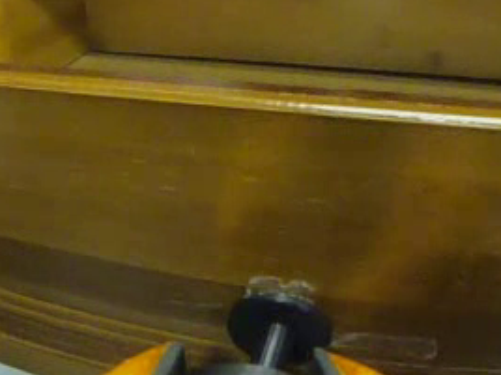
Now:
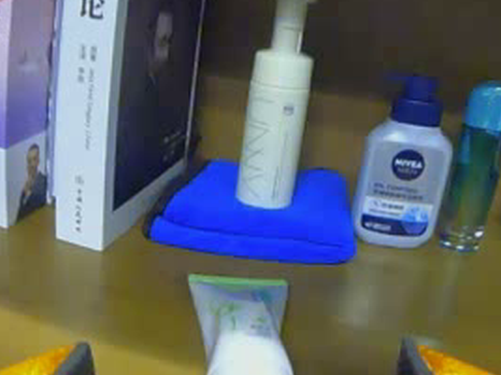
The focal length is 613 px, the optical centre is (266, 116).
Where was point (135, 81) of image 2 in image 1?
out of view
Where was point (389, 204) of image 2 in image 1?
out of view
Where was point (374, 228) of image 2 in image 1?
out of view
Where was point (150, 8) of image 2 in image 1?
out of view
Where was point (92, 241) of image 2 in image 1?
out of view
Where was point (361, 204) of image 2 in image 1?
out of view
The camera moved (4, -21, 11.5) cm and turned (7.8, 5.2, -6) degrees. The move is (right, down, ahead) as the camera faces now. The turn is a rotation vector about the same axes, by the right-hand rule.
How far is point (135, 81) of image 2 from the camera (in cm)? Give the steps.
Same point in image 1: out of view, so can't triangulate
Estimated depth ~ 38.4 cm
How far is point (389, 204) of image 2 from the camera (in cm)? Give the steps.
Same point in image 1: out of view, so can't triangulate
Estimated depth ~ 41.1 cm
